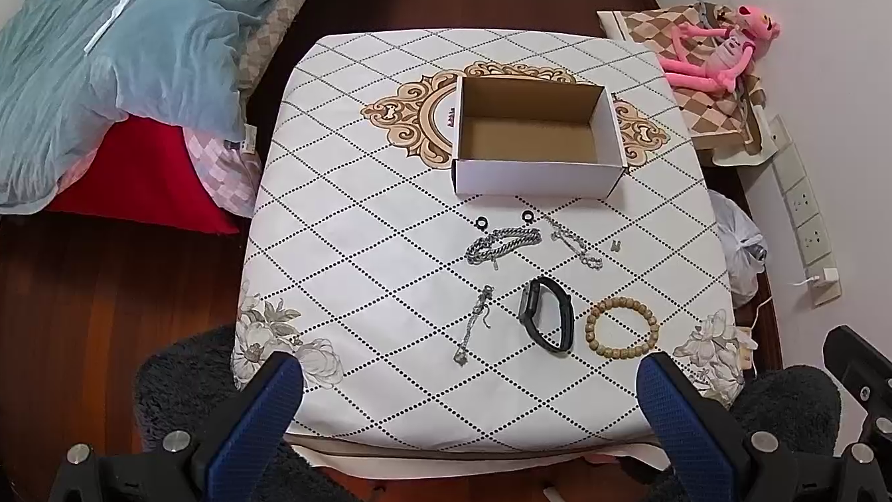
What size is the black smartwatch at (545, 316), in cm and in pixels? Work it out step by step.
Real size ≈ 7.5 cm
Endpoints: (545, 276), (545, 349)
Apparent size = 349 - 276 = 73 px
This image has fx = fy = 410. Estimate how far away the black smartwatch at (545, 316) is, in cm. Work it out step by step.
Depth = focal length · real size / apparent size = 410 · 7.5 / 73 = 42.1 cm
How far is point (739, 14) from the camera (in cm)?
69.7
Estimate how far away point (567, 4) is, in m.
1.342
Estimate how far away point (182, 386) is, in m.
0.307
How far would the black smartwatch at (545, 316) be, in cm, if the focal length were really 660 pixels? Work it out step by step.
Depth = focal length · real size / apparent size = 660 · 7.5 / 73 = 67.8 cm
